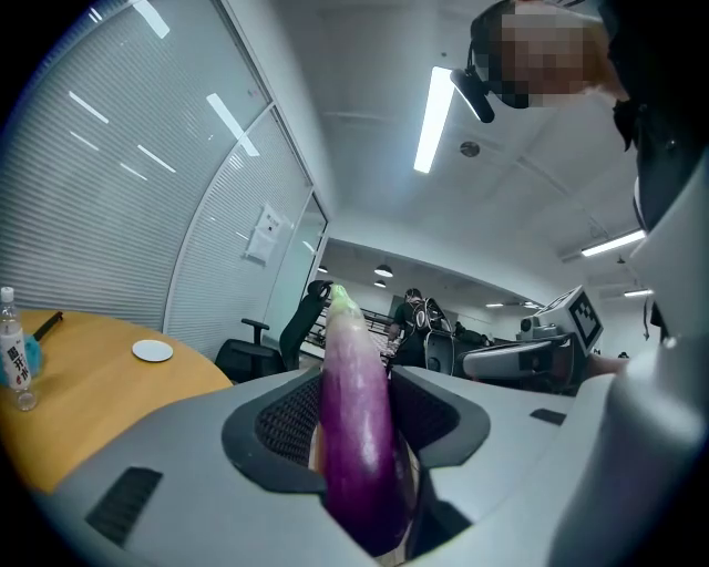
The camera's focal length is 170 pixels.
1. Which has the larger depth value, the spot at pixel [400, 174] or the eggplant seen at [356, 433]?
The spot at pixel [400, 174]
2. Need the farther of the spot at pixel [507, 264] and the spot at pixel [264, 289] from the camera.
The spot at pixel [507, 264]
3. The spot at pixel [236, 372] — depth?
Approximately 2.7 ft
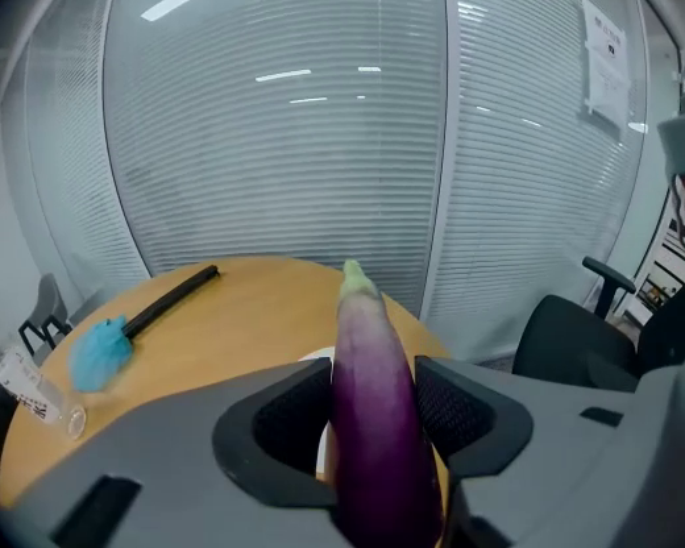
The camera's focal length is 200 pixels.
4. Which has the larger depth value, the eggplant seen at [376, 409] or the spot at pixel [254, 219]?
The spot at pixel [254, 219]
5. Need the farther of the spot at pixel [241, 210] and the spot at pixel [351, 140] from the camera.
The spot at pixel [241, 210]
6. The spot at pixel [202, 340] — depth?
Approximately 1.0 ft
